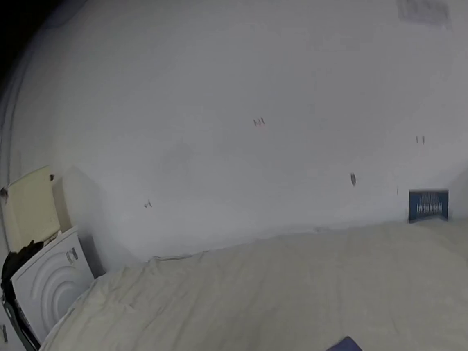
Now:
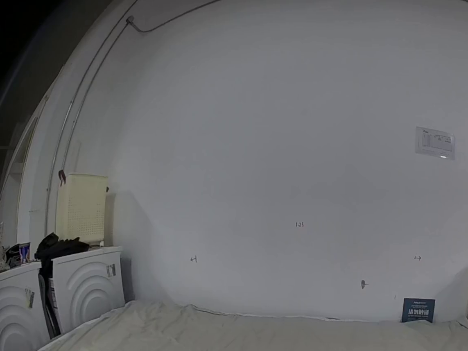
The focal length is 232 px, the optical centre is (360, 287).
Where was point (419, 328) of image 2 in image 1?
[435, 228]
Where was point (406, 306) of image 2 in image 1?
[413, 201]
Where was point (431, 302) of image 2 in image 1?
[444, 194]
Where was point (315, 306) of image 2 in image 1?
[296, 219]
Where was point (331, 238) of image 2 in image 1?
[302, 129]
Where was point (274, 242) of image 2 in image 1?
[231, 152]
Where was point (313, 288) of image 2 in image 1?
[290, 196]
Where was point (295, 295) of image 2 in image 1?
[269, 210]
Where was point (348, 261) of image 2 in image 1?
[329, 153]
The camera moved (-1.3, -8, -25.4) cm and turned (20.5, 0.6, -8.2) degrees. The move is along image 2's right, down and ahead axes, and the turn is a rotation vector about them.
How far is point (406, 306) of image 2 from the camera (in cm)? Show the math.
Match in image 1: (413, 201)
Lens distortion: too large to triangulate
Depth ≈ 121.5 cm
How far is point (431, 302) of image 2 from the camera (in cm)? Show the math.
Match in image 1: (444, 194)
Lens distortion: too large to triangulate
Depth ≈ 121.8 cm
